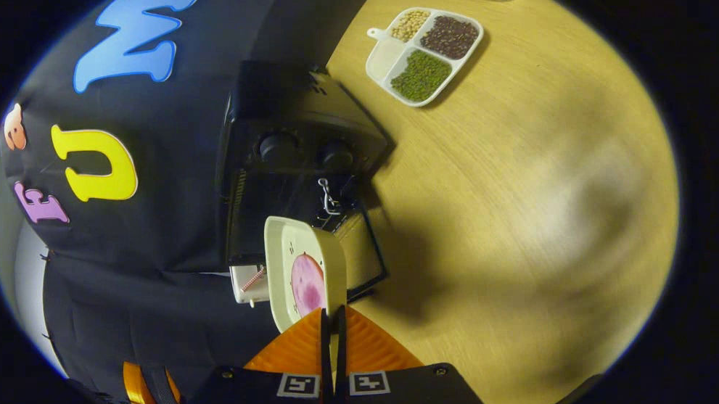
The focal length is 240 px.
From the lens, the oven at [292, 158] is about 22.0 centimetres away.
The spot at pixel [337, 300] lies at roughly 13.0 centimetres from the camera.
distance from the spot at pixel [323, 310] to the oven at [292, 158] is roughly 16.2 centimetres
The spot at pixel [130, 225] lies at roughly 46.0 centimetres from the camera.
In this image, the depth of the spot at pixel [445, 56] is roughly 19.0 centimetres.
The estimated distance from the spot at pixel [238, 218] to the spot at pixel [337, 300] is 20.5 centimetres.
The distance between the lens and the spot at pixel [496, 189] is 17.9 centimetres.
